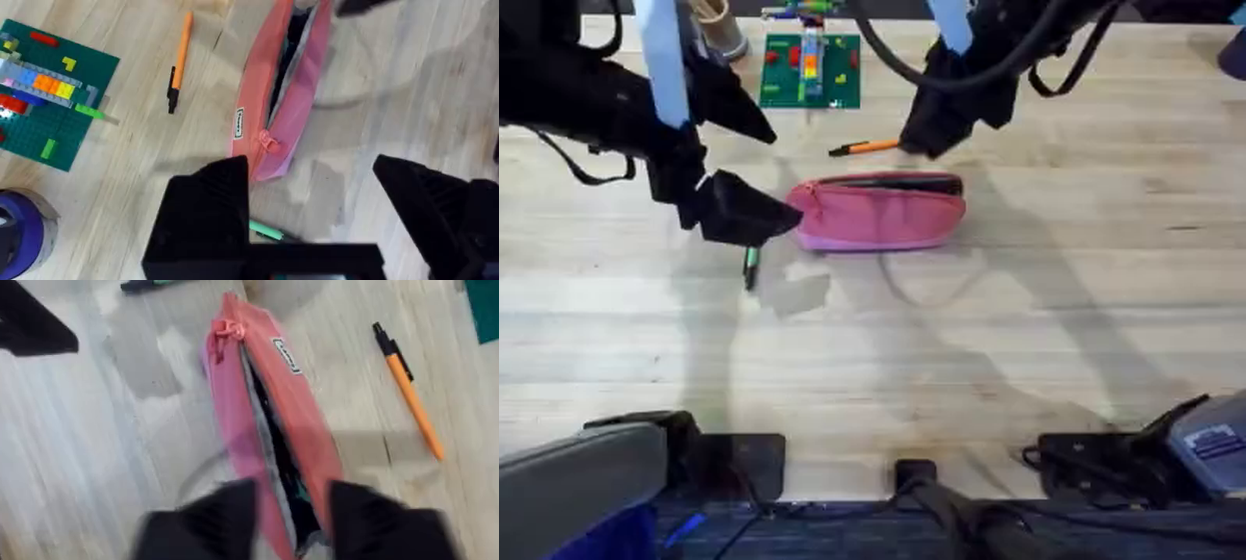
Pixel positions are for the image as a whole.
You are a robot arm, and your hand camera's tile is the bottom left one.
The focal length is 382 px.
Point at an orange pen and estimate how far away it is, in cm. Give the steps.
Location: (409, 390)
Opposite edges: (377, 323), (442, 458)
Span in pixels = √((442 − 377)² + (458 − 323)²) = 150 px
Real span ≈ 14.5 cm
Distance = focal length × real span / span in pixels = 382 × 14.5 / 150 = 36.9 cm
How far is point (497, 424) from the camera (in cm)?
37.5
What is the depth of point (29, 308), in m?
0.182
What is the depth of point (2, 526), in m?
0.388
